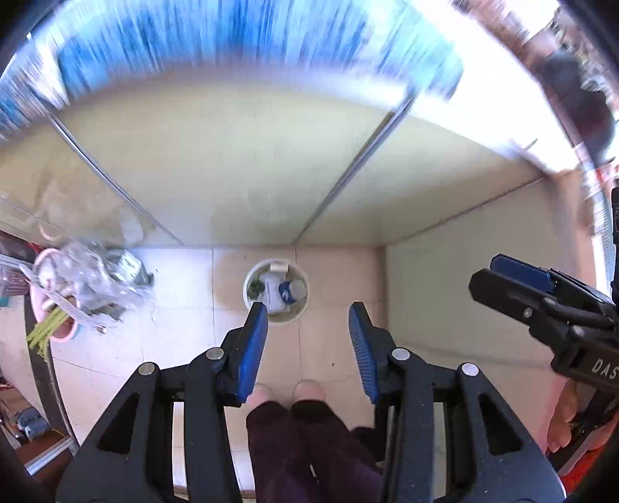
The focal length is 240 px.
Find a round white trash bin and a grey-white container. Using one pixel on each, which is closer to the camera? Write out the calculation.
Round white trash bin: pixel (248, 279), depth ≈ 57.5 cm
Grey-white container: pixel (272, 295), depth ≈ 64.0 cm
Comparison: 57.5 < 64.0
Closer to the camera: round white trash bin
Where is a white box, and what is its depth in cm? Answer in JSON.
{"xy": [279, 266], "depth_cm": 59.8}
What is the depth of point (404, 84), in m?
0.128
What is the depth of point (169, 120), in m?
0.164
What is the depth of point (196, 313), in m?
0.656
